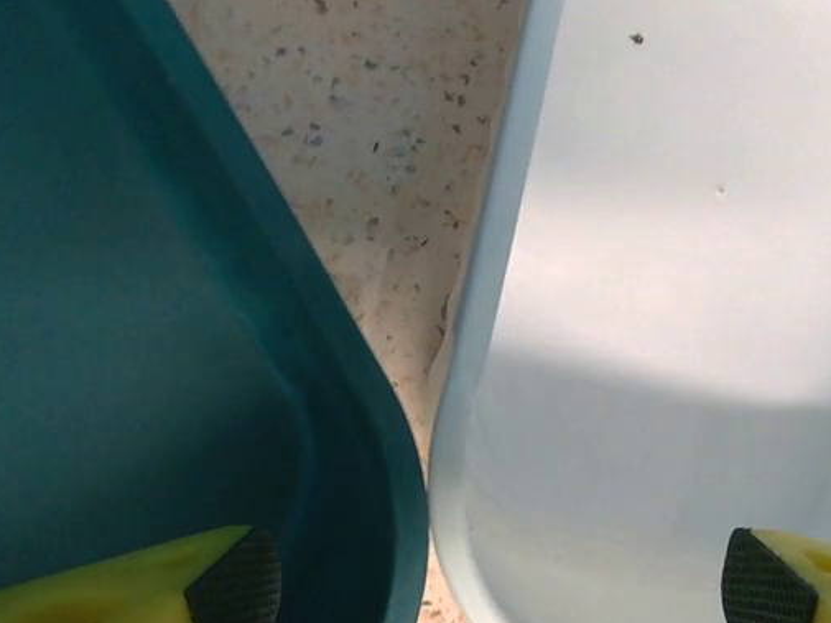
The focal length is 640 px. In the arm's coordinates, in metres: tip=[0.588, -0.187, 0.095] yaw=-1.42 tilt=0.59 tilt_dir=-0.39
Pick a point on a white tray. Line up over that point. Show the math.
White tray: at (739, 303)
Going straight down, the gripper lands at: (477, 538)
Error right in the picture ≈ 0.101 m
Error up in the picture ≈ 0.043 m
Picture right, in the arm's axes = (cos(yaw), sin(yaw)) = (cos(-1.42), sin(-1.42)) = (0.150, -0.989)
Picture up, in the arm's axes = (-sin(yaw), cos(yaw)) = (0.989, 0.150)
Move = error right × picture right + error up × picture up = 0.101 × (0.150, -0.989) + 0.043 × (0.989, 0.150) = (0.058, -0.093) m
New position = tip + move = (0.588, -0.187) + (0.058, -0.093) = (0.646, -0.280) m
Distance to move = √(0.058² + (-0.093)²) = 0.110 m
Lined up to begin with (within 0.02 m)? 0.110 ≥ 0.02, so no
